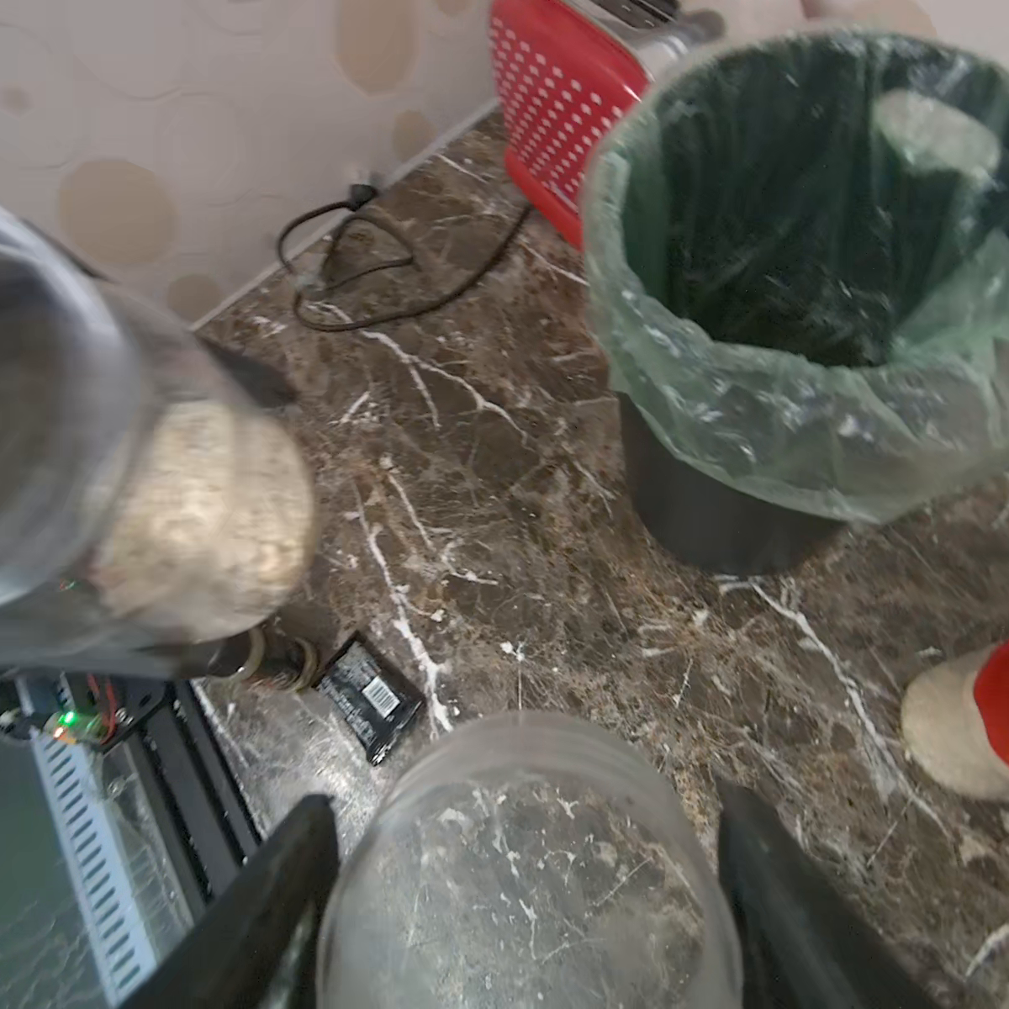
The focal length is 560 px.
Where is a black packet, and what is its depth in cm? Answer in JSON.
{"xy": [376, 699], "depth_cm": 42.5}
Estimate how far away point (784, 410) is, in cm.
20.6
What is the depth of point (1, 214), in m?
0.086
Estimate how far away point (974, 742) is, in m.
0.289
